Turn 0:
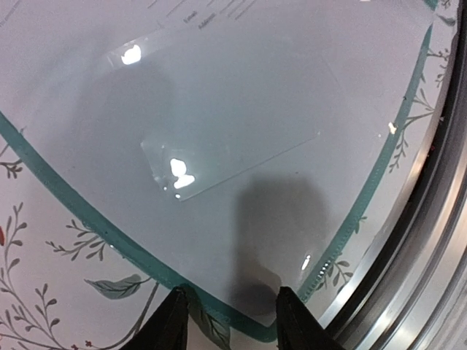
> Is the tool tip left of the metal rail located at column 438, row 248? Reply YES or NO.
YES
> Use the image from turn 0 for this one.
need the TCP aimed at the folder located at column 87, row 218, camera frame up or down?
up
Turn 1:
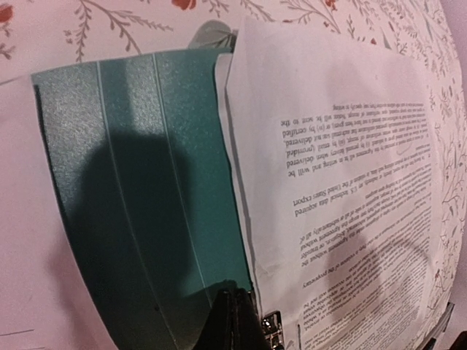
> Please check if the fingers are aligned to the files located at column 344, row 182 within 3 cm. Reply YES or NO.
NO
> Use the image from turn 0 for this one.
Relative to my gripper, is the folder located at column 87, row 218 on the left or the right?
left
